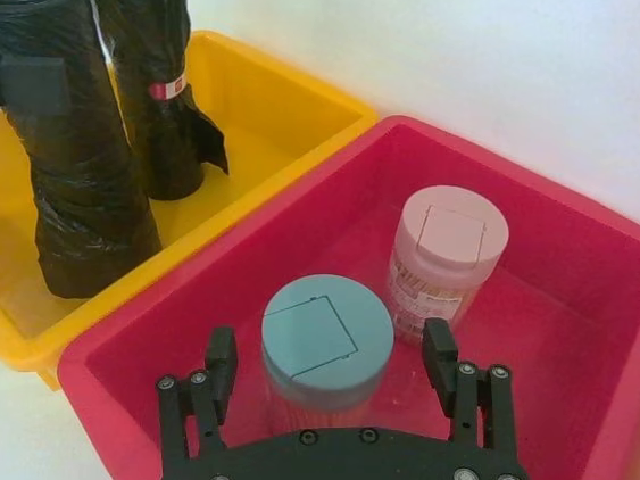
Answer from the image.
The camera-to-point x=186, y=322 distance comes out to 206 millimeters.
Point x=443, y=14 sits 252 millimeters from the camera.
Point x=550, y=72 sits 233 millimeters from the camera.
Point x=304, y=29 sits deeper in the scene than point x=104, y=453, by 175 millimeters.
